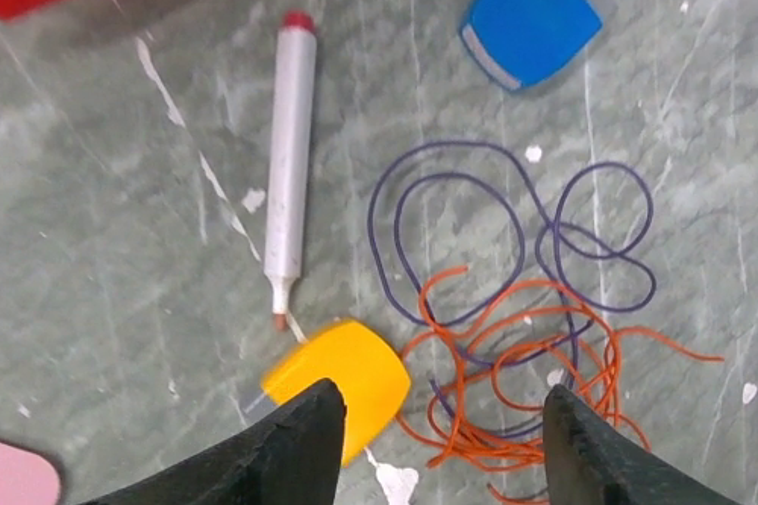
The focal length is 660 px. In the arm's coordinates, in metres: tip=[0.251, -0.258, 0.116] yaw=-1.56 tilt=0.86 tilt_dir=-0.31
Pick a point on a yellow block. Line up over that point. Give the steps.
Yellow block: at (347, 355)
Going straight down, the gripper lands at: (363, 342)
Offset right in the image ≈ -0.005 m
Offset up in the image ≈ -0.004 m
Image right, in the arm's axes = (cos(yaw), sin(yaw)) = (cos(-1.56), sin(-1.56)) = (0.011, -1.000)
Image up, in the arm's axes = (-sin(yaw), cos(yaw)) = (1.000, 0.011)
Move = offset right × image right + offset up × image up = -0.005 × (0.011, -1.000) + (-0.004) × (1.000, 0.011) = (-0.004, 0.005) m
New position = tip + move = (0.251, -0.258) + (-0.004, 0.005) = (0.247, -0.253) m
Distance to move = √((-0.004)² + 0.005²) = 0.006 m
Lined up to begin with (within 0.02 m)? 0.006 < 0.02, so yes
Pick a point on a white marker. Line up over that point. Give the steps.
White marker: at (297, 41)
Going straight down, the gripper lands at: (363, 342)
Offset right in the image ≈ -0.021 m
Offset up in the image ≈ 0.105 m
Image right, in the arm's axes = (cos(yaw), sin(yaw)) = (cos(-1.56), sin(-1.56)) = (0.011, -1.000)
Image up, in the arm's axes = (-sin(yaw), cos(yaw)) = (1.000, 0.011)
Move = offset right × image right + offset up × image up = -0.021 × (0.011, -1.000) + 0.105 × (1.000, 0.011) = (0.105, 0.022) m
New position = tip + move = (0.251, -0.258) + (0.105, 0.022) = (0.356, -0.236) m
Distance to move = √(0.105² + 0.022²) = 0.107 m
Lined up to begin with (within 0.02 m)? 0.107 ≥ 0.02, so no
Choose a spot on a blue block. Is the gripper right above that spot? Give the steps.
Blue block: at (538, 11)
Going straight down, the gripper lands at: (363, 342)
Offset right in the image ≈ 0.065 m
Offset up in the image ≈ 0.122 m
Image right, in the arm's axes = (cos(yaw), sin(yaw)) = (cos(-1.56), sin(-1.56)) = (0.011, -1.000)
Image up, in the arm's axes = (-sin(yaw), cos(yaw)) = (1.000, 0.011)
Move = offset right × image right + offset up × image up = 0.065 × (0.011, -1.000) + 0.122 × (1.000, 0.011) = (0.123, -0.064) m
New position = tip + move = (0.251, -0.258) + (0.123, -0.064) = (0.374, -0.322) m
Distance to move = √(0.123² + (-0.064)²) = 0.139 m
Lined up (within 0.02 m)? 0.139 ≥ 0.02, so no
